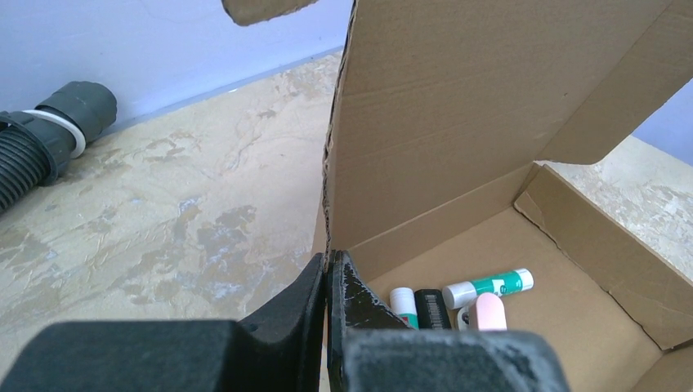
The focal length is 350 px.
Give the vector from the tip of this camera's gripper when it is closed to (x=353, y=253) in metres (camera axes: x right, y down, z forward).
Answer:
(0.009, 0.014, 0.096)

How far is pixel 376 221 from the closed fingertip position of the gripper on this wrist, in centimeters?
8.3

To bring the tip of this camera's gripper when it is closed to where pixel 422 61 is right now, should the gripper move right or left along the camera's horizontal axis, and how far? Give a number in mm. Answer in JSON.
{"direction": "right", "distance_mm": 35}

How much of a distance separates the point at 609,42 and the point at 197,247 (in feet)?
1.111

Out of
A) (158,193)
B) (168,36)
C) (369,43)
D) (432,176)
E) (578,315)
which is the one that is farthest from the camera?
(168,36)

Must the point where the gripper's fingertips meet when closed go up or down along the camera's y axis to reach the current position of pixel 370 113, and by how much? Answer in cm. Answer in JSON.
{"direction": "up", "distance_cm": 5.8}

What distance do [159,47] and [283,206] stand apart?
25.1cm

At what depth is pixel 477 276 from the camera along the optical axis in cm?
32.6

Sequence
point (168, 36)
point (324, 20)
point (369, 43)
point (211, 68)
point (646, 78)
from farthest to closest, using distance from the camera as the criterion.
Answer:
point (324, 20)
point (211, 68)
point (168, 36)
point (646, 78)
point (369, 43)

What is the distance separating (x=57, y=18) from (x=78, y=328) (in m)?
0.433

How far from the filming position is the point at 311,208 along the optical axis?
14.00 inches

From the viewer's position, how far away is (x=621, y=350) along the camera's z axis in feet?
0.977

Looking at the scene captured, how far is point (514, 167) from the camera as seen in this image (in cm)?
31.2

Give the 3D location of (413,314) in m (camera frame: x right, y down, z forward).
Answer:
(0.049, 0.093, 0.279)

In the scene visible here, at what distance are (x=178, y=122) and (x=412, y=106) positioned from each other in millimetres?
354

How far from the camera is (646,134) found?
1.804 feet

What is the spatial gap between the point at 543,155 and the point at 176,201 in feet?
1.150

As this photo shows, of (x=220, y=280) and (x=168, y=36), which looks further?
(x=168, y=36)

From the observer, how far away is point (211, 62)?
0.470m

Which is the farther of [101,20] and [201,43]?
[201,43]

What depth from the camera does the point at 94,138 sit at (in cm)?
36.3

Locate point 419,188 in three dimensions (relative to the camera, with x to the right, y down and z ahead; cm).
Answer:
(4.4, -0.6, 22.6)

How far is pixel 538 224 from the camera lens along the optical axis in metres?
0.368

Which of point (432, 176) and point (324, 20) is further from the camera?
point (324, 20)

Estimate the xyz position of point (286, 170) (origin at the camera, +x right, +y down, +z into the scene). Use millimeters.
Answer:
(-70, -30, 385)

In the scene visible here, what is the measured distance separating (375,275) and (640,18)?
0.822 ft

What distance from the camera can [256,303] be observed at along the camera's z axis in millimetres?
285
